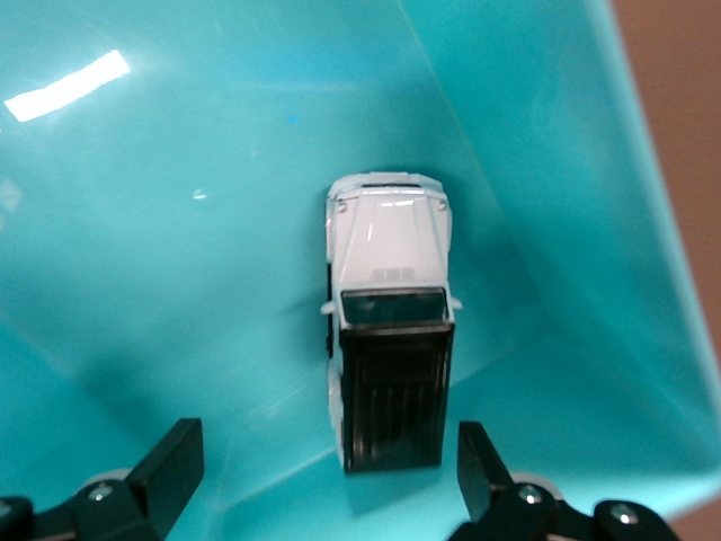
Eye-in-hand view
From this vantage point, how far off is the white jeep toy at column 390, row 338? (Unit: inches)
Approx. 6.4 in.
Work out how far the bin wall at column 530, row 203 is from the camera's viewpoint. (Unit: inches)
Approx. 7.1 in.
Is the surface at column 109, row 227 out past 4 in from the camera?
Yes.
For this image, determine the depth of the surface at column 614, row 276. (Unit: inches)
Approx. 5.9 in.
